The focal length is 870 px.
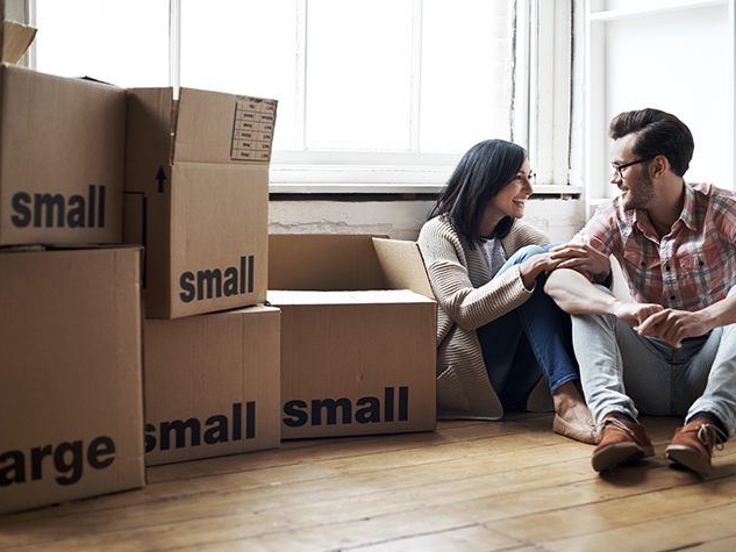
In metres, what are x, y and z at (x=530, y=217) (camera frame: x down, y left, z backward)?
(-0.19, -0.54, -2.88)

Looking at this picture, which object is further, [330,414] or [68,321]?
[330,414]

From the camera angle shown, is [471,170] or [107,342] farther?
[471,170]

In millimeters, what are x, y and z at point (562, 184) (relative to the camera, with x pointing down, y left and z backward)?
(-321, -678, -3044)

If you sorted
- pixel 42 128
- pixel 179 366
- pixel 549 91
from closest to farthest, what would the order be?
pixel 42 128
pixel 179 366
pixel 549 91

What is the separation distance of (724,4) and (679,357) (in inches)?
41.7

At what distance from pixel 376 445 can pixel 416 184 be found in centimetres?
103

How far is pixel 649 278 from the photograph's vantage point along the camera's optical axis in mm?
2251

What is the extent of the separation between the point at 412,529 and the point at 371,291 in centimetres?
95

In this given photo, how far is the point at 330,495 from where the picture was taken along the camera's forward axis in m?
1.66

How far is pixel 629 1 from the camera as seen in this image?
2779 mm

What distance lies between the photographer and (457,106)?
9.52 feet

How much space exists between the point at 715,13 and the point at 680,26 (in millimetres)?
116

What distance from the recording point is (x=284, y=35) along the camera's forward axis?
2580mm

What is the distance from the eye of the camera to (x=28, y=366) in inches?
59.3

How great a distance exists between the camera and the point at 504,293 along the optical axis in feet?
7.22

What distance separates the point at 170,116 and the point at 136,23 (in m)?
0.78

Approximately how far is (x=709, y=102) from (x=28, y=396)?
6.78 ft

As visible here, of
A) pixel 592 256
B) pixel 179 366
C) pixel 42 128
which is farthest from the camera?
pixel 592 256

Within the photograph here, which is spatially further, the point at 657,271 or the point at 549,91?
the point at 549,91

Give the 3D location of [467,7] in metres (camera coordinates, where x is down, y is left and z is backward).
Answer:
(-0.89, -0.33, -2.89)

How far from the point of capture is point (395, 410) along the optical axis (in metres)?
2.12

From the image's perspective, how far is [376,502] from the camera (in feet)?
5.32
